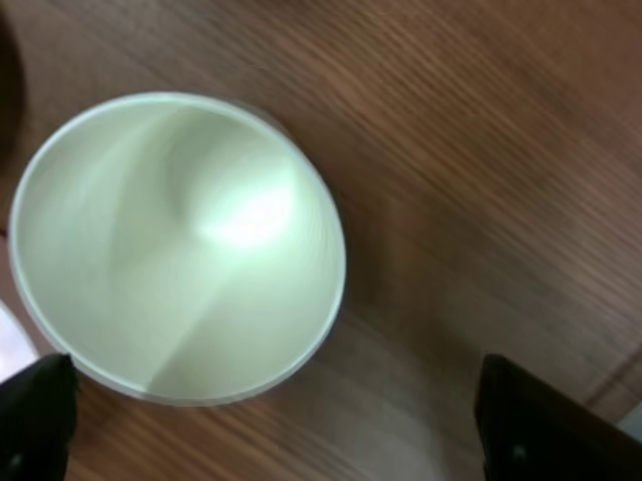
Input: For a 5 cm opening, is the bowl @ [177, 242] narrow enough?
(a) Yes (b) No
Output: (b)
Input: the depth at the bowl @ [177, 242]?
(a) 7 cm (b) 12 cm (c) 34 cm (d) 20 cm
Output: (d)
